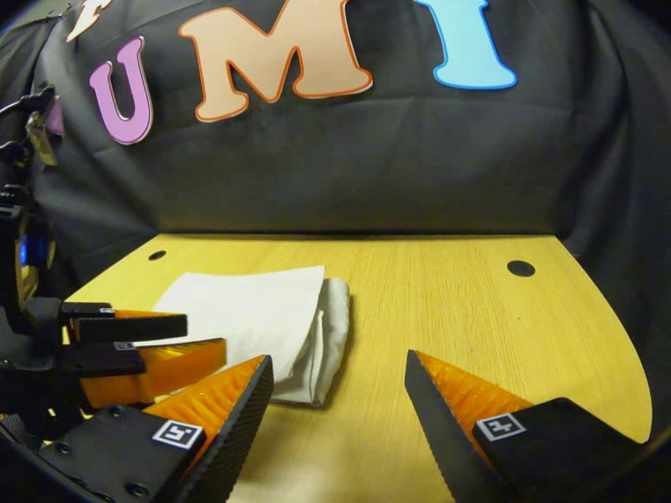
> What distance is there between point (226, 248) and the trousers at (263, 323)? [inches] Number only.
14.7
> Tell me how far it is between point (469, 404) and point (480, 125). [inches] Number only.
19.7
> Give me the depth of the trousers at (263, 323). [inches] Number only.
12.9
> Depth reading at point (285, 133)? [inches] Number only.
19.6
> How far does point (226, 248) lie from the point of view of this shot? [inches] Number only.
25.2
